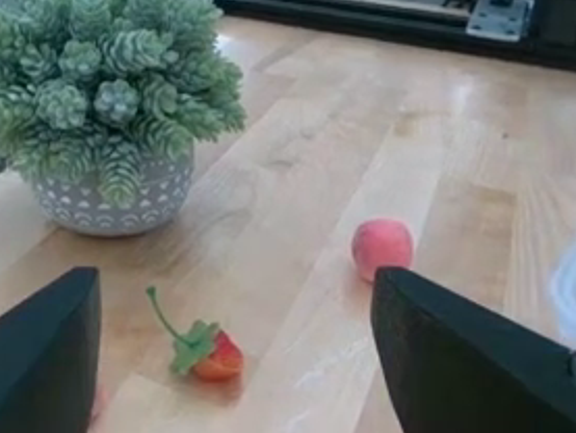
Prompt: does the camera sit more than 200 millimeters from the spiky green ball plant at (100, 86)
Response: yes

Prompt: What depth would a depth sensor at the camera report for pixel (252, 311)? A rough figure will do.
Response: 328 millimeters

Prompt: Is pixel (263, 311) farther from the camera than pixel (308, 227)?
Response: no

